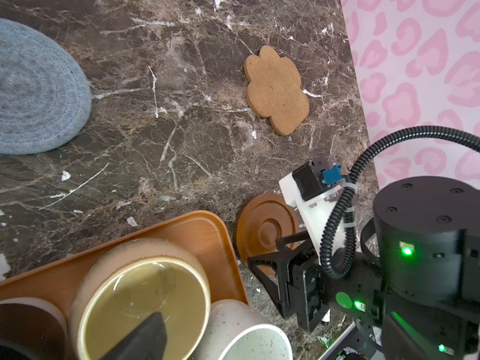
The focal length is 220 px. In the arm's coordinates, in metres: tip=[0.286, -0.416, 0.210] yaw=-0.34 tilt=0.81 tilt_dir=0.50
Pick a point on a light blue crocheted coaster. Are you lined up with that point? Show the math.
Light blue crocheted coaster: pixel (20, 92)
Going straight down, the gripper lands at: (193, 277)
Gap right in the image ≈ -0.127 m
Gap up in the image ≈ 0.146 m
Image right, in the arm's axes = (cos(yaw), sin(yaw)) = (cos(-0.34), sin(-0.34)) = (0.943, -0.333)
Image up, in the arm's axes = (-sin(yaw), cos(yaw)) = (0.333, 0.943)
Move = gap right × image right + gap up × image up = -0.127 × (0.943, -0.333) + 0.146 × (0.333, 0.943) = (-0.071, 0.180) m
New position = tip + move = (0.286, -0.416) + (-0.071, 0.180) = (0.215, -0.236) m
Length of the move = √((-0.071)² + 0.180²) = 0.193 m
Lined up (within 0.02 m)? 0.193 ≥ 0.02, so no
